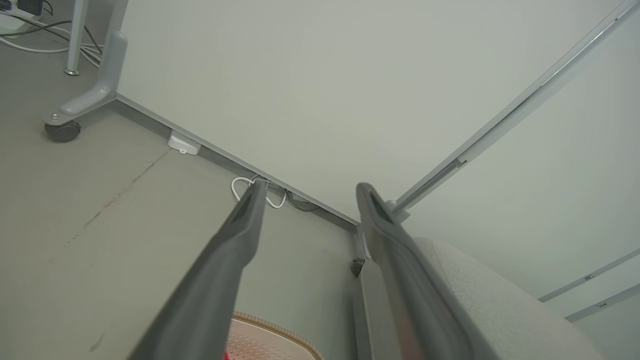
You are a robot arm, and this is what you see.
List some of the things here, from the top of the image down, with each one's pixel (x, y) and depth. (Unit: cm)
1. white rolling whiteboard: [324, 98]; 67.6 cm
2. white rolling whiteboard: [554, 201]; 86.6 cm
3. beige fabric chair: [517, 326]; 47.3 cm

